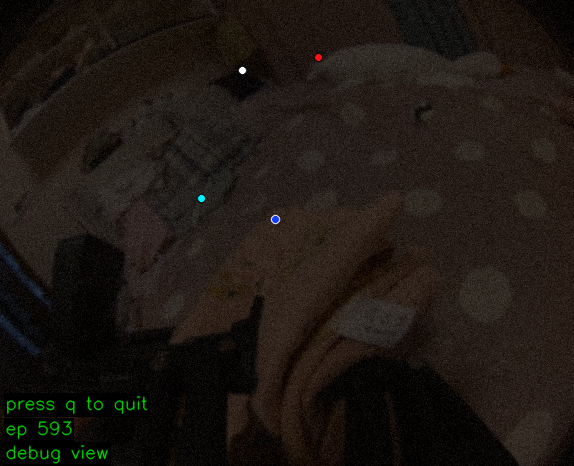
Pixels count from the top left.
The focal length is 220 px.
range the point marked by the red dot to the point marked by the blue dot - 149.3cm
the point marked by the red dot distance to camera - 114.1cm
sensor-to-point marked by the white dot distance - 133.5cm
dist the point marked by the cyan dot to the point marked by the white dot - 123.4cm
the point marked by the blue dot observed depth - 21.8cm
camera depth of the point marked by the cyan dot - 76.0cm
